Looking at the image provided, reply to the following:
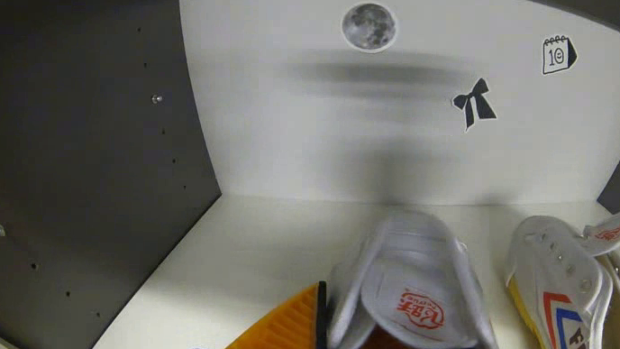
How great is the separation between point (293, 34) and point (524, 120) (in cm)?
20.2

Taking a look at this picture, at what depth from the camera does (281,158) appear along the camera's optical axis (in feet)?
0.870

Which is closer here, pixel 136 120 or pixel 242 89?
pixel 136 120

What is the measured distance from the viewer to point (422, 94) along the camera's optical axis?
19.7 centimetres

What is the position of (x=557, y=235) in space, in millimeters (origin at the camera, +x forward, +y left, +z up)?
(122, -146, -45)

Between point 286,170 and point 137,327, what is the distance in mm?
204

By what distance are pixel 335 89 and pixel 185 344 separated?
0.748 ft

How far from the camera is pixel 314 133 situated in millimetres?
241

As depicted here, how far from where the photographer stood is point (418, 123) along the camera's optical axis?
0.214 metres

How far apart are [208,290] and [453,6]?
28.0 centimetres

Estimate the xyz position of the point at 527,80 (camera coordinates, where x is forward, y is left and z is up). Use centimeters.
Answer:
(16.4, -16.6, 8.1)

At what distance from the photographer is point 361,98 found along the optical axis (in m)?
0.210

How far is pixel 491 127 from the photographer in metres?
0.201

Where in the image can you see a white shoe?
(413, 288)

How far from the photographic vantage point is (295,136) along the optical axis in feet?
0.807

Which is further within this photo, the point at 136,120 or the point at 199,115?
the point at 199,115

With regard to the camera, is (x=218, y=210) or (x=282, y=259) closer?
(x=282, y=259)

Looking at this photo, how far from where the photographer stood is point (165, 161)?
21.4 cm
